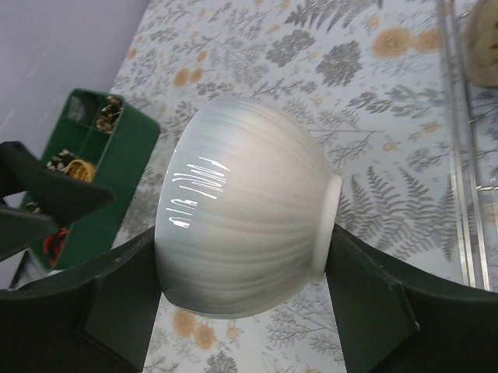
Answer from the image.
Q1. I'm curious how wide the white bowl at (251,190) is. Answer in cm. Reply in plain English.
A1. The white bowl at (251,190) measures 6.9 cm across.

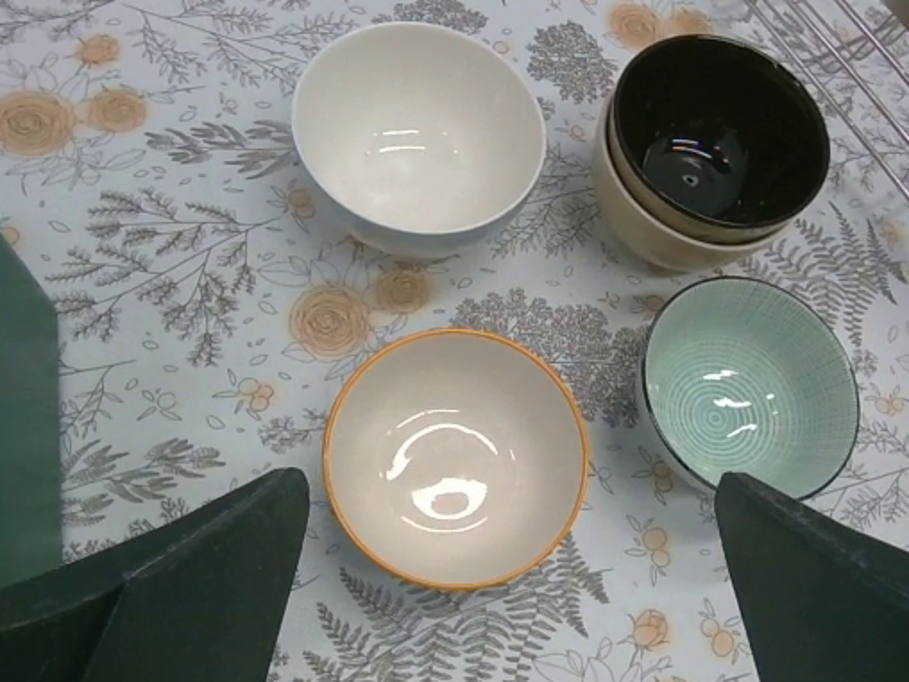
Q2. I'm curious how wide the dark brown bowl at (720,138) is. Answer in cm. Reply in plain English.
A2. The dark brown bowl at (720,138) measures 11.0 cm across.

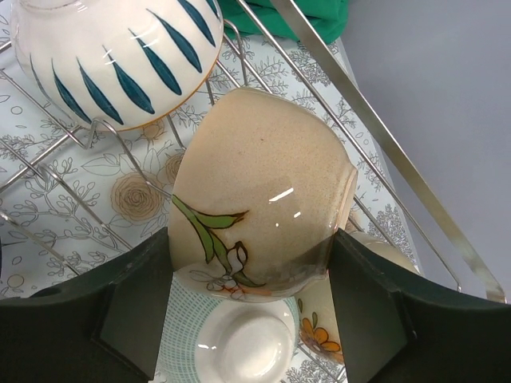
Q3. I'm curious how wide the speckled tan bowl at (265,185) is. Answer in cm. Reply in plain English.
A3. The speckled tan bowl at (265,185) measures 7.3 cm across.

